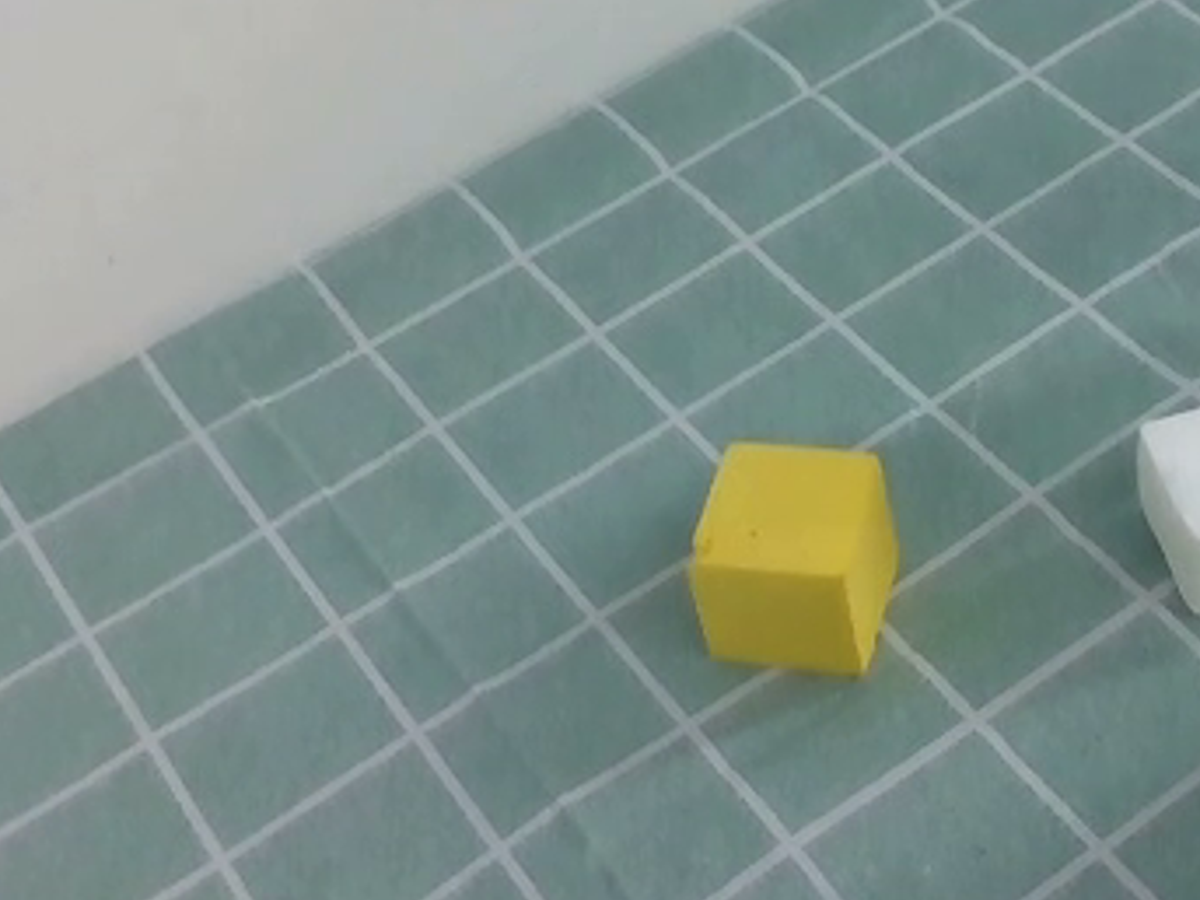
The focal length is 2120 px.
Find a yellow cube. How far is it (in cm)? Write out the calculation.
Position in the image: (795, 555)
Endpoints: (784, 665), (806, 449)
Size in pixels = √((806 − 784)² + (665 − 449)²) = 217 px
Real size ≈ 4.8 cm
Depth = focal length × real size ÷ size in pixels = 2120 × 4.8 ÷ 217 = 46.9 cm
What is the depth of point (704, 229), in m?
0.592
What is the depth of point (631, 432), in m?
0.541
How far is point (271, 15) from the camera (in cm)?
56.5
